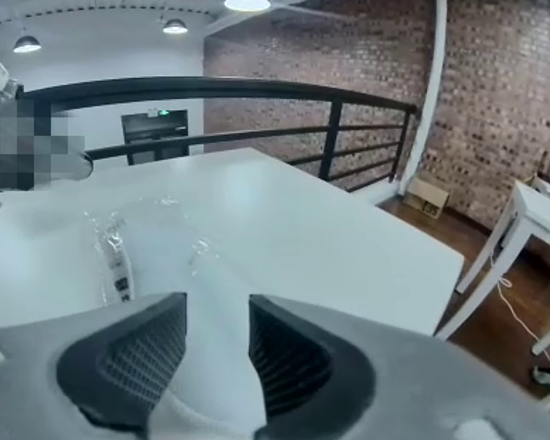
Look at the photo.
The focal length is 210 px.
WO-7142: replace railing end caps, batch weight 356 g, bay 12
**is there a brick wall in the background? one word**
Yes

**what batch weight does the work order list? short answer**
356 g

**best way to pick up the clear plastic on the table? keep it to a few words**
pinch a raised, crinkled edge gently

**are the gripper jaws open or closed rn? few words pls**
open, with a gap between them

**How far is the spot at pixel (160, 187) from the point near (205, 343)? A rough figure will do. Answer in a sentence.**
The distance from the spot at pixel (160, 187) to the point near (205, 343) is 0.3 m.

